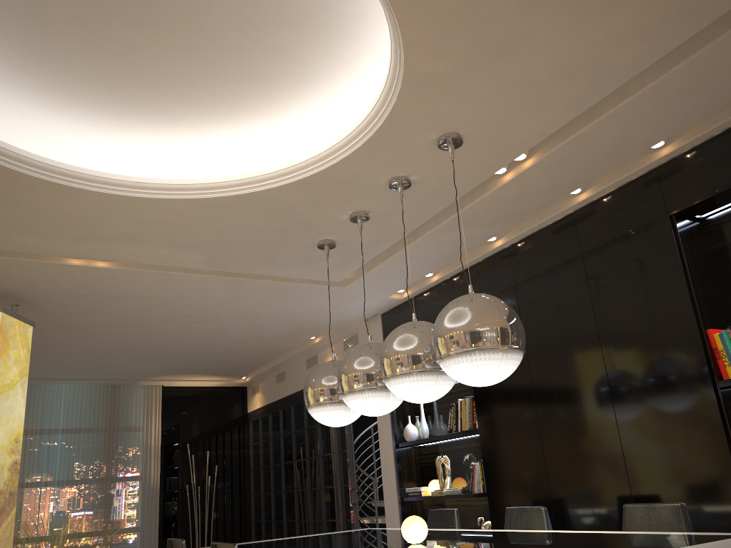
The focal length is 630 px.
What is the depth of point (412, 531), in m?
2.943
